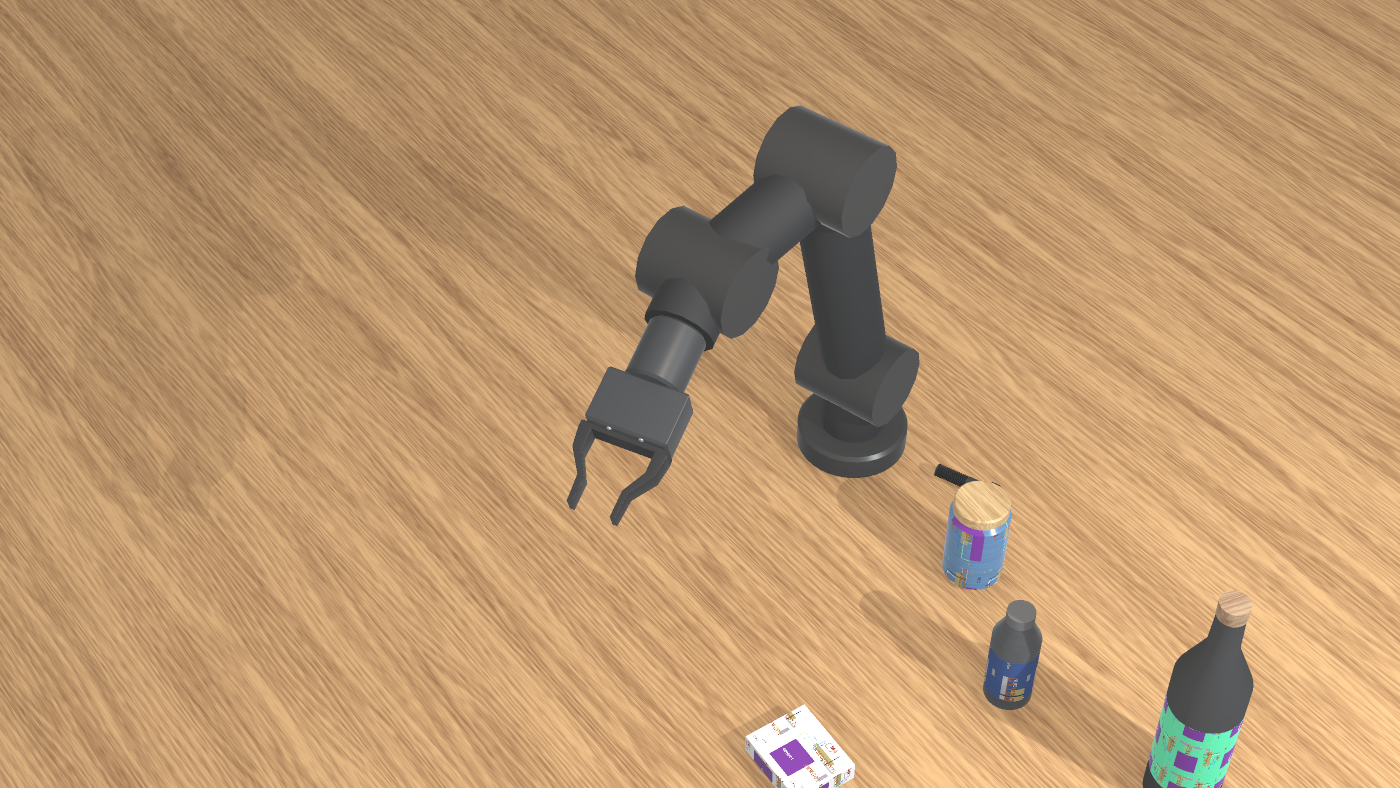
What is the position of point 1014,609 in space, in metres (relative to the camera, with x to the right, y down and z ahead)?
(0.319, 0.218, 2.121)

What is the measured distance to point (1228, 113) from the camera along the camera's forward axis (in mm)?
2903

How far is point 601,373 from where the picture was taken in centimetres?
254.3

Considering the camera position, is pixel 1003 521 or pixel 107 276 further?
pixel 107 276

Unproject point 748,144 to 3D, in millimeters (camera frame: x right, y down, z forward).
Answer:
(66, -340, 2851)

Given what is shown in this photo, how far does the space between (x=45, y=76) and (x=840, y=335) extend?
52.47 inches

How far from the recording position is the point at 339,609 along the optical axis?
2.287m

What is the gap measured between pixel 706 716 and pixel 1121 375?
28.12 inches

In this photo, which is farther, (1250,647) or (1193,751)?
(1250,647)

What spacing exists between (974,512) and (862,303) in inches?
9.99

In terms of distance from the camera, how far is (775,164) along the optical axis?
2052mm

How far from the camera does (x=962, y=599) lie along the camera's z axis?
7.546 feet

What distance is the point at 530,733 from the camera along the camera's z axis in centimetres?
217.4

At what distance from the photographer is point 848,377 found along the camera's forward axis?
7.650 feet

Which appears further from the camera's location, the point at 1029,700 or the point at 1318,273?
the point at 1318,273

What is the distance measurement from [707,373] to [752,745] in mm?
561

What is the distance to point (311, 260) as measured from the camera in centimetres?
268.3
